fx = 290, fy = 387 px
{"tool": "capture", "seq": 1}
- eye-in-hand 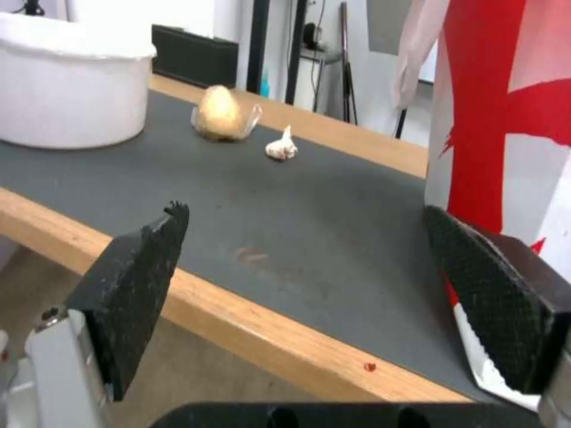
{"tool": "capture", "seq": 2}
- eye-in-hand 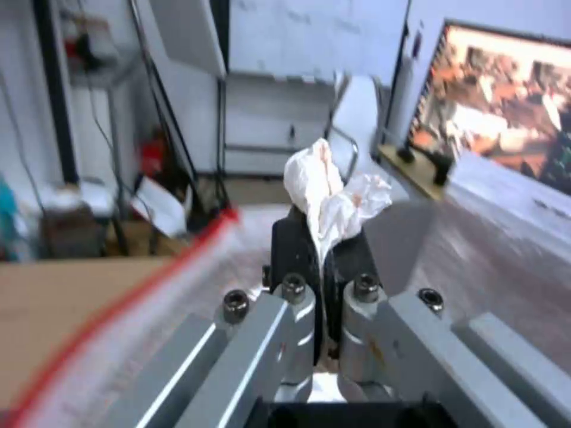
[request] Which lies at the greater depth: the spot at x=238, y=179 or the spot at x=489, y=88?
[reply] the spot at x=238, y=179
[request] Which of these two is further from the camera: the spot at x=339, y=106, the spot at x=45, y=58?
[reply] the spot at x=339, y=106
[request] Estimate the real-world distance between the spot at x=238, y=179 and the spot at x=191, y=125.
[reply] 605 millimetres
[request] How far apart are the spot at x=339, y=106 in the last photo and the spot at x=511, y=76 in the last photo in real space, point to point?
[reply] 1356 millimetres
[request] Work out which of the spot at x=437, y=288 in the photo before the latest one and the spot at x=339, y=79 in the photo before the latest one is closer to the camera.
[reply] the spot at x=437, y=288 in the photo before the latest one
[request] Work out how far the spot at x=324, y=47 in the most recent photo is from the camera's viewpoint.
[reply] 2658 millimetres
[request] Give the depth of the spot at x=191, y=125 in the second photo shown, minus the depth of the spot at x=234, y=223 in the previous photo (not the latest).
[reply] 2462 millimetres
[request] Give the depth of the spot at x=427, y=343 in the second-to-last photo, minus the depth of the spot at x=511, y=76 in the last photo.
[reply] -750 millimetres
